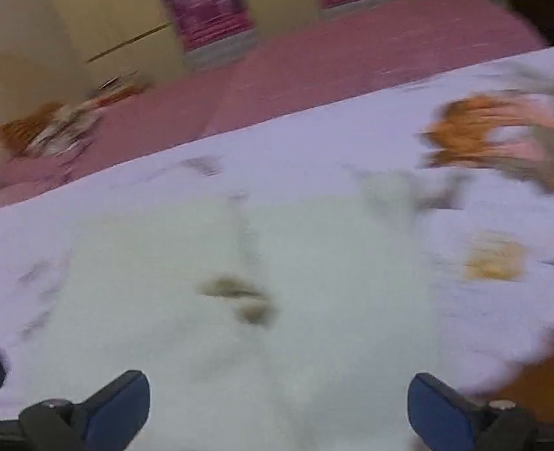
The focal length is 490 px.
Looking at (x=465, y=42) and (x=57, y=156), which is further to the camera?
(x=57, y=156)

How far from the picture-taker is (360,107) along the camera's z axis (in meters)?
0.443

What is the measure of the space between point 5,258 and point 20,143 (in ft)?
5.102

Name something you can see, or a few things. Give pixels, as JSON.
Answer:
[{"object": "garment", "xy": [267, 317]}]

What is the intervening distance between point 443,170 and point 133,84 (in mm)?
2348

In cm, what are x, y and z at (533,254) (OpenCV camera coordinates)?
(13.4, 1.3, 23.1)

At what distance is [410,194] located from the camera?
1.015 ft

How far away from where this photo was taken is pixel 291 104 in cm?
122.6

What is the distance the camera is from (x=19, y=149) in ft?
5.851

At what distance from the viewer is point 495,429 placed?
0.078m

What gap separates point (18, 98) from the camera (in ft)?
6.208

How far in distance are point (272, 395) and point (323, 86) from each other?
1142 mm

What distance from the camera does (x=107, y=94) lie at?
7.710 ft

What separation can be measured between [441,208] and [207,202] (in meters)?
0.189

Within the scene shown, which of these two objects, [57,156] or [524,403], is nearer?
[524,403]

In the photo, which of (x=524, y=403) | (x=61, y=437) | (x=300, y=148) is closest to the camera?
(x=61, y=437)

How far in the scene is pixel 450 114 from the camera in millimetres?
376

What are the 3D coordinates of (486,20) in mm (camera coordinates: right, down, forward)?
(641, -646, 1327)
